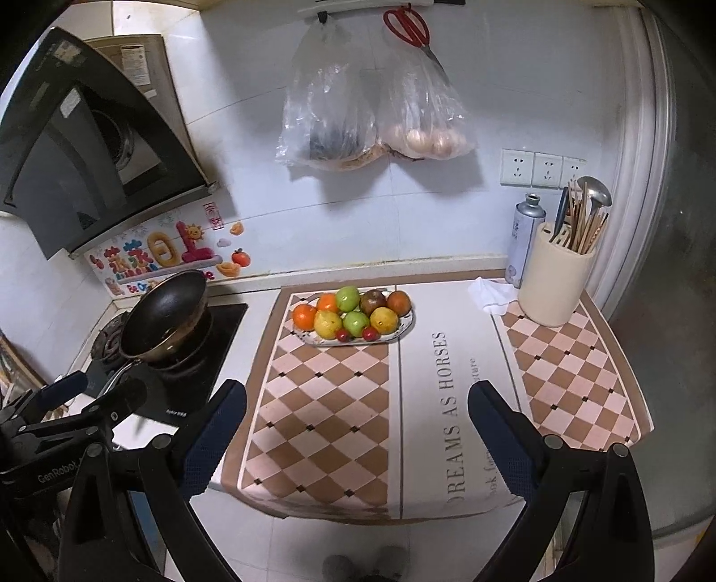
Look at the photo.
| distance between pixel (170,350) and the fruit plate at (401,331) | 50.8 centimeters |
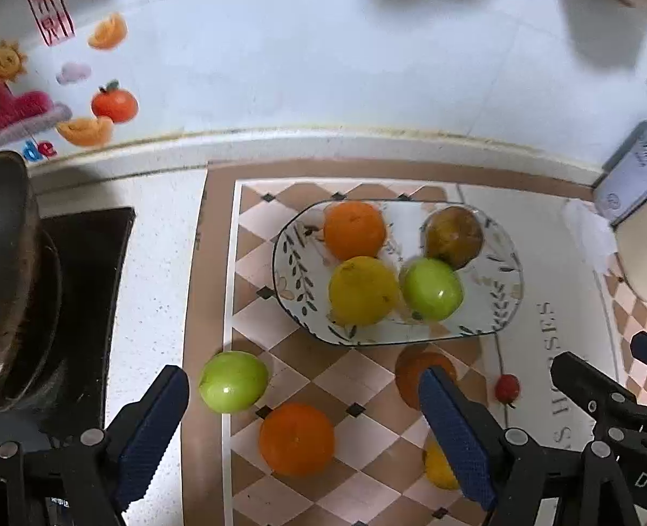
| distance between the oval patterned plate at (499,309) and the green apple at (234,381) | 27.1 centimeters |
